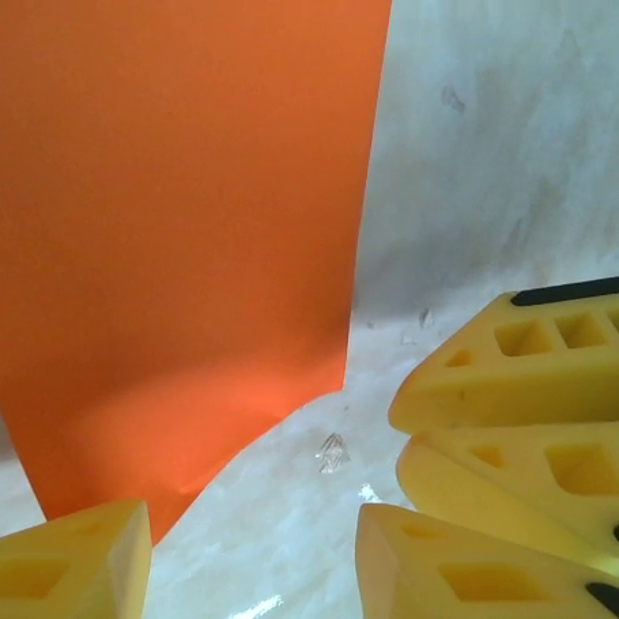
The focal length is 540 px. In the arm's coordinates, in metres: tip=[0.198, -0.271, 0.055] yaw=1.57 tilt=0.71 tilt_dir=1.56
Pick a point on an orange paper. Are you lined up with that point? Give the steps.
Orange paper: pixel (142, 169)
Where the gripper would land if it went straight down: (142, 427)
Offset right in the image: about 0.006 m
Offset up in the image: about 0.055 m
Image right, in the arm's axes = (cos(yaw), sin(yaw)) = (cos(1.57), sin(1.57)) = (0.001, 1.000)
Image up, in the arm's axes = (-sin(yaw), cos(yaw)) = (-1.000, 0.001)
Move = offset right * image right + offset up * image up = 0.006 * (0.001, 1.000) + 0.055 * (-1.000, 0.001) = (-0.055, 0.006) m
Target = tip + move = (0.198, -0.271) + (-0.055, 0.006) = (0.143, -0.265) m
Length of the move = sqrt((-0.055)^2 + 0.006^2) = 0.055 m
Lined up (within 0.02 m)? 0.055 >= 0.02, so no
